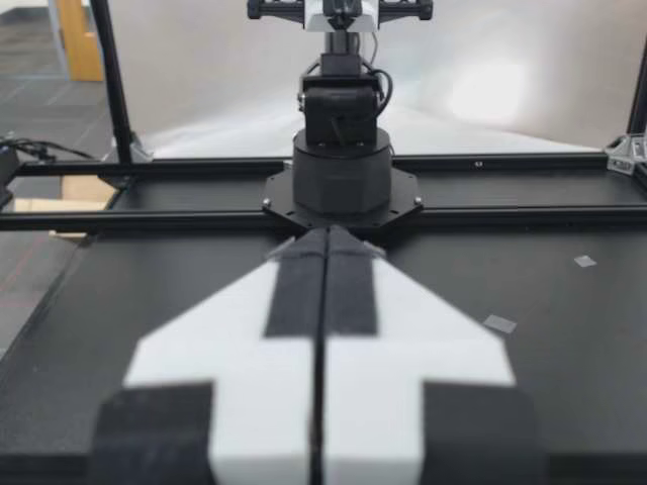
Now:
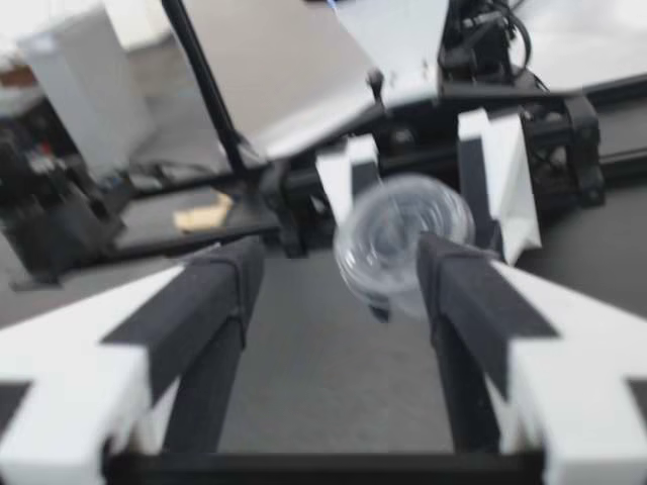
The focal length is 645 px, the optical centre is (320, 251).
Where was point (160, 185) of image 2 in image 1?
[43, 163]
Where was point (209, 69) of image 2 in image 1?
[119, 69]
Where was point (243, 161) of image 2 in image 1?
[131, 156]
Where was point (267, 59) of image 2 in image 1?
[171, 73]
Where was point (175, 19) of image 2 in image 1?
[99, 18]
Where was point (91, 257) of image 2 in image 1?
out of view
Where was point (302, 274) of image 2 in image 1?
[188, 258]
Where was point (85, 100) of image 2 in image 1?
out of view
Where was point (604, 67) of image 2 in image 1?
[438, 142]
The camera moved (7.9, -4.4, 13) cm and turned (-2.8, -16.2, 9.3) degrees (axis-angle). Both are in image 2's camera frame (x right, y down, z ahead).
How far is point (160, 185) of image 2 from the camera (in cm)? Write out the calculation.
Match in image 1: (43, 163)
Lens distortion: small
With the camera's turn undone = (43, 163) rotated by (2.8, 16.2, -9.3) degrees = (227, 167)
Shift in x = 227 - 160 = 67 px
Pixels from centre = 227 - 320 = -93 px
Depth = (focal length · move right - pixels from centre · move ahead) / shift = (645 · 7.9 - (-93) · 13) / 67 = (5095.5 - (-1209)) / 67 = 6304.5 / 67 = 94.1 cm
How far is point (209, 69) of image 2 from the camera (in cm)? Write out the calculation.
Match in image 1: (119, 69)
Lens distortion: small
With the camera's turn undone = (119, 69) rotated by (2.8, 16.2, -9.3) degrees = (278, 64)
Shift in x = 278 - 209 = 69 px
Pixels from centre = 278 - 320 = -42 px
Depth = (focal length · move right - pixels from centre · move ahead) / shift = (645 · 7.9 - (-42) · 13) / 69 = (5095.5 - (-546)) / 69 = 5641.5 / 69 = 81.8 cm
